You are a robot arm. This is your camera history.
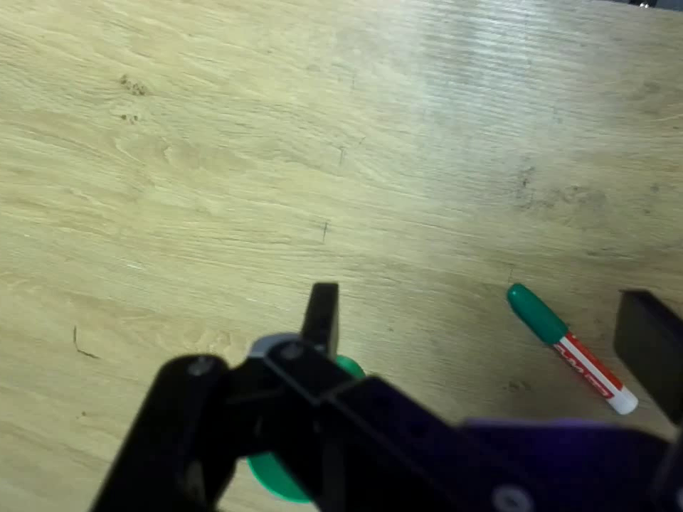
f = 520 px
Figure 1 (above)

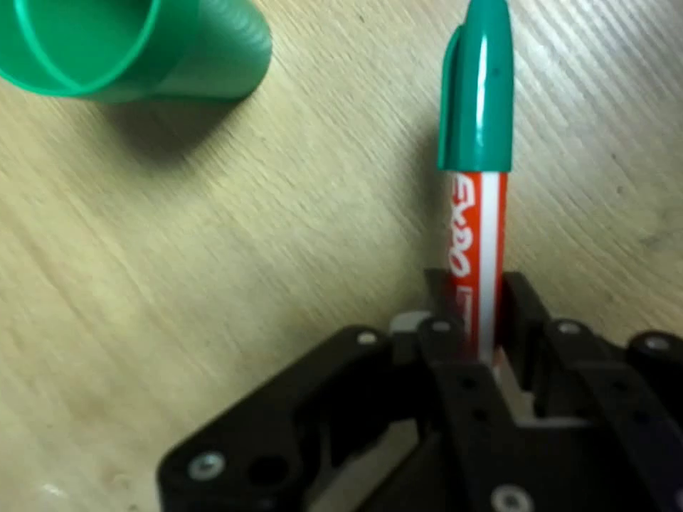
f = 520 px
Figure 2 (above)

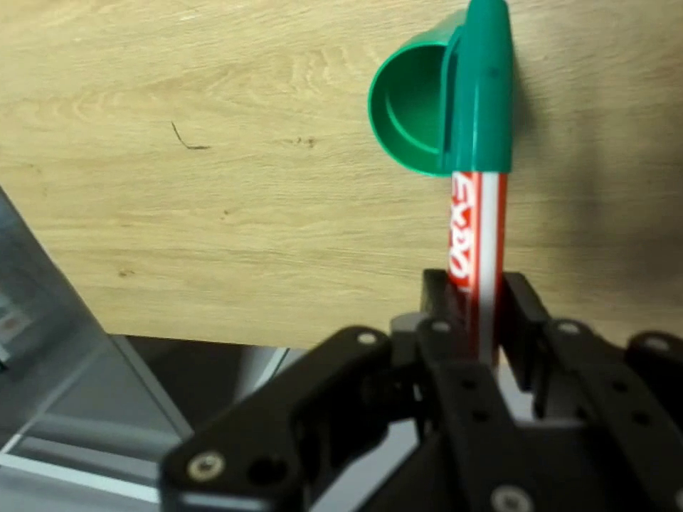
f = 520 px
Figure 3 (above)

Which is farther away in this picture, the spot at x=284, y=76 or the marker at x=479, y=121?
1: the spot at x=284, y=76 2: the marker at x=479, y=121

1: the spot at x=284, y=76

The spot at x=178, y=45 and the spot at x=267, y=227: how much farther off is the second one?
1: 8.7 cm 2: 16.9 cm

1: 8.7 cm

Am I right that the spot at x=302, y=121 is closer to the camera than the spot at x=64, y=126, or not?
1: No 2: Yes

2: Yes

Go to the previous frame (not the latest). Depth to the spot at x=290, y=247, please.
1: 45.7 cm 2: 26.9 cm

2: 26.9 cm

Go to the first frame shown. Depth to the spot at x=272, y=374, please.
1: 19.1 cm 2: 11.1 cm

2: 11.1 cm

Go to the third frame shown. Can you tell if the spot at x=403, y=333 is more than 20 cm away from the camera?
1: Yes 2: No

2: No

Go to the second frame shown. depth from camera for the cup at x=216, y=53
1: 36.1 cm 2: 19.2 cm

2: 19.2 cm

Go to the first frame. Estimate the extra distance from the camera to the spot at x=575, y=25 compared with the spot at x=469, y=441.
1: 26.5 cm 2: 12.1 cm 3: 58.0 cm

1: 26.5 cm

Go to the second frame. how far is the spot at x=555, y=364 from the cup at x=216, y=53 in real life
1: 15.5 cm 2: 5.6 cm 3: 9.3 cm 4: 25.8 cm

1: 15.5 cm

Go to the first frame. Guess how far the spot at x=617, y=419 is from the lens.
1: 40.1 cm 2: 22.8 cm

1: 40.1 cm

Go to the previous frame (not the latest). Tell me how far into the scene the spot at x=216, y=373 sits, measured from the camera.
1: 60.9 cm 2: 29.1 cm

2: 29.1 cm

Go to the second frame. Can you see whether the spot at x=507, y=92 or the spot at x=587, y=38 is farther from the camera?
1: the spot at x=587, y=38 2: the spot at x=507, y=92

1: the spot at x=587, y=38

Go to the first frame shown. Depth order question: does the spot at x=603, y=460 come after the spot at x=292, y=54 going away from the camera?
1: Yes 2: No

2: No

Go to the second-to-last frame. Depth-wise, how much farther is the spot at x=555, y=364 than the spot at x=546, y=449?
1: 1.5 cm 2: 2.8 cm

2: 2.8 cm

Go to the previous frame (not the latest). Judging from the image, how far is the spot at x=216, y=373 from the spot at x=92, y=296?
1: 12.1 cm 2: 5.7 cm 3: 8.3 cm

3: 8.3 cm

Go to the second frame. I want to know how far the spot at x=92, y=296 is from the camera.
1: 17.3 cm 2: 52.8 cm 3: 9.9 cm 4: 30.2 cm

4: 30.2 cm

